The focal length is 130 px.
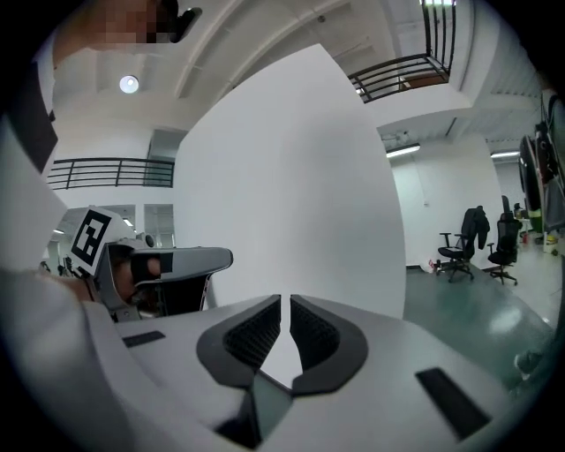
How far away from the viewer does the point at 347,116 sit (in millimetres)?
309

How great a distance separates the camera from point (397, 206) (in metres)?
0.265

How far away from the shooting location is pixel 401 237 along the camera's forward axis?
0.874 feet

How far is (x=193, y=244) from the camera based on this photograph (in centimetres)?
144.6

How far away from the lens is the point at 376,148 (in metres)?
0.274

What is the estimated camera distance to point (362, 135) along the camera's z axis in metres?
0.292

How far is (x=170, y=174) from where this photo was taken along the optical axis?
9.781ft

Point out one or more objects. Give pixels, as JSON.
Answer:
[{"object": "thin slit", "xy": [285, 300]}]
